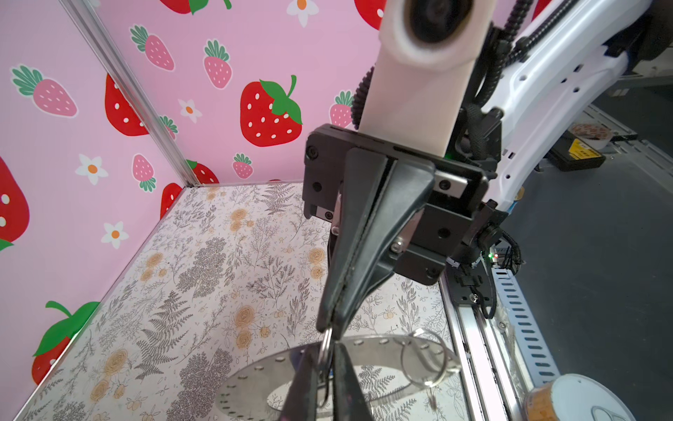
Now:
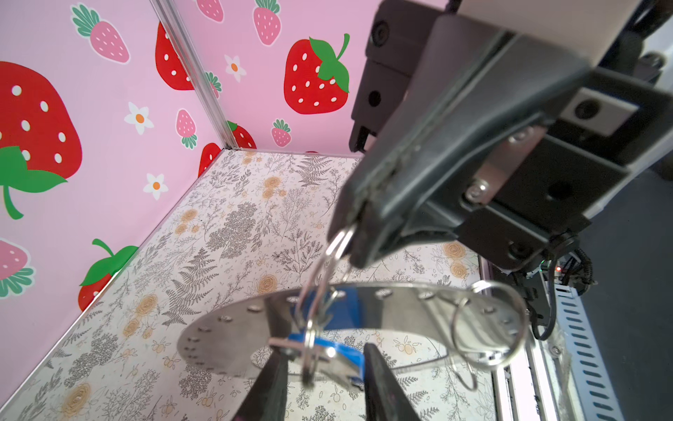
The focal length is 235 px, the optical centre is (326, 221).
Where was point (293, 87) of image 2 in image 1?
[250, 124]
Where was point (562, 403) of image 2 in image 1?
[512, 369]
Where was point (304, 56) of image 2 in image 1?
[257, 96]
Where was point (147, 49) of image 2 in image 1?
[96, 101]
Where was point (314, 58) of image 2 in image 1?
[266, 97]
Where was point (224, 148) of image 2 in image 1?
[186, 186]
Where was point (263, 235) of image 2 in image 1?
[235, 268]
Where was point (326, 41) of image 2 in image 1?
[276, 82]
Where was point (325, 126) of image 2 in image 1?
[284, 155]
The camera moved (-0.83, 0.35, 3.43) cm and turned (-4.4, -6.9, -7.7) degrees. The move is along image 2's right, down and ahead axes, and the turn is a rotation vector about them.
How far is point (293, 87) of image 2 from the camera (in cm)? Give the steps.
In image 1: (250, 124)
Lens distortion: small, but non-square pixels can throw off triangulation
Depth ≈ 62.0 cm
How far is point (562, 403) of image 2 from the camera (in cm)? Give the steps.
In image 1: (512, 369)
Lens distortion: small, but non-square pixels can throw off triangulation
Depth ≈ 29.3 cm
